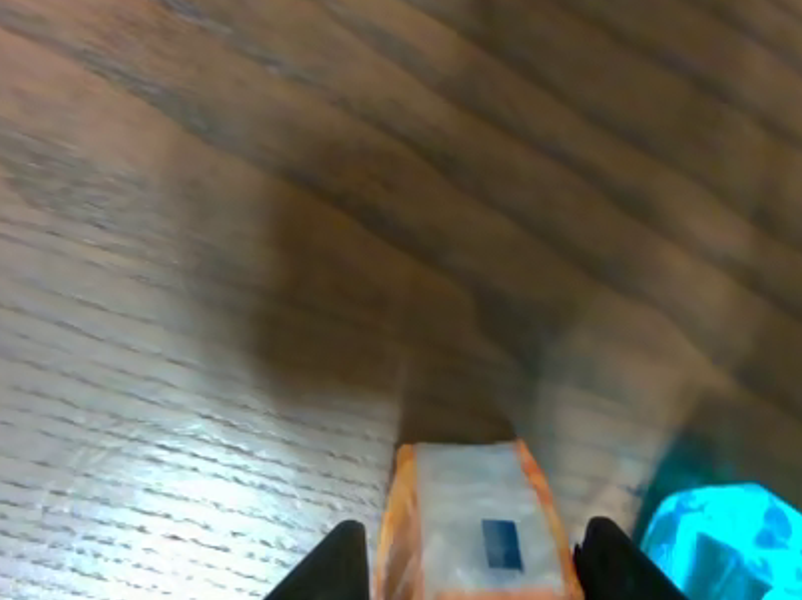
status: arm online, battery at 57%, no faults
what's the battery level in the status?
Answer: 57%
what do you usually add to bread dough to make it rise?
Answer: Yeast
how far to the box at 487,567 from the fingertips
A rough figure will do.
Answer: 0.02 metres.
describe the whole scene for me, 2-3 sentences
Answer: The camera looks at a brown wood-grain surface with shadows across it and a bright glare at the lower left. At the bottom edge, two dark gripper fingers sit on either side of an object with a whitish face, orange edges and a small dark blue rectangle. A bright cyan object with a darker blue pattern is partly in view in the bottom right corner.
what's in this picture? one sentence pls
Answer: A wrist camera view of a dark wood-grain surface, with an orange and white object between two black gripper fingers and a bright cyan object at the lower right.
